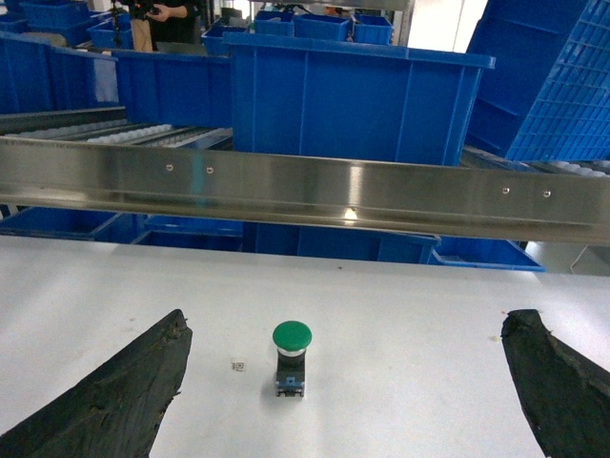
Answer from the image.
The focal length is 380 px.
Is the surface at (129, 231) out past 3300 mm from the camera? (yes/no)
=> no
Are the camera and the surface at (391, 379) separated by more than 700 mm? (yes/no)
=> no
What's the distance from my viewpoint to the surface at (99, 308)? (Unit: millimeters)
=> 498
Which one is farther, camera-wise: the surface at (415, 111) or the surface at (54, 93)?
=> surface at (54, 93)
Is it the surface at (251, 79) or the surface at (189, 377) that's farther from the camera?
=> surface at (251, 79)
